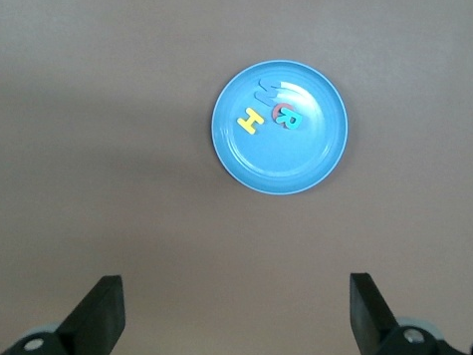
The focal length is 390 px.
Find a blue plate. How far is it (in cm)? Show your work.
Position in the image: (279, 118)
Edge pixels: (212, 127), (347, 127)
Size in pixels = 347 - 212 = 135 px
Actual size ≈ 19.6 cm
Depth = focal length × actual size / size in pixels = 390 × 19.6 / 135 = 56.6 cm
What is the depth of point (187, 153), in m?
0.596
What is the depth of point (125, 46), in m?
0.577
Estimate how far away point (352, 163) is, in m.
0.587
